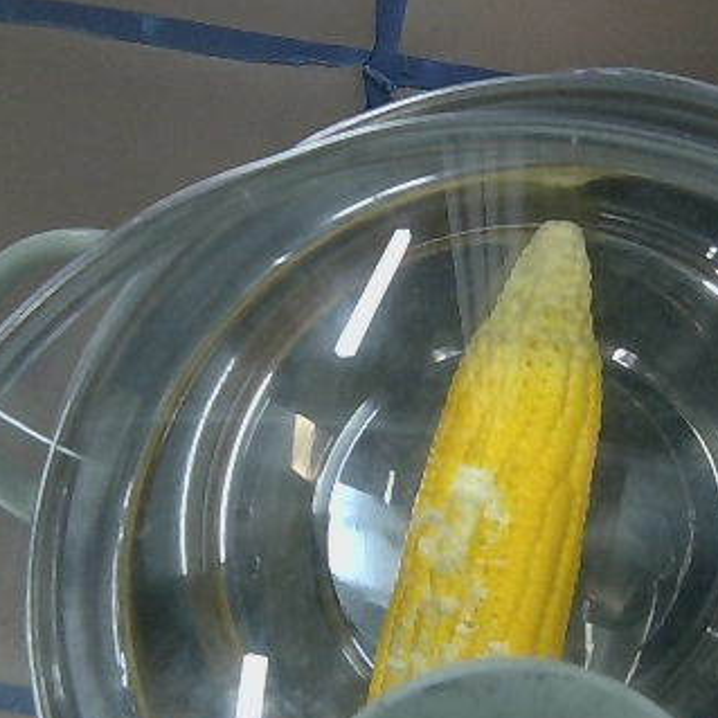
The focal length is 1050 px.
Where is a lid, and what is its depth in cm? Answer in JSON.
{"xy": [127, 622], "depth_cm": 22.6}
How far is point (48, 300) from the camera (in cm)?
17.4
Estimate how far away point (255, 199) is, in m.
0.178
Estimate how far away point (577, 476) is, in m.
0.277
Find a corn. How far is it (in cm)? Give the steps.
Pixel: (498, 521)
Edge pixels: (430, 449), (587, 489)
Apparent size = √((587 - 430)² + (489 - 449)²) = 162 px
Actual size ≈ 4.3 cm
Depth = focal length × actual size / apparent size = 1050 × 4.3 / 162 = 27.9 cm
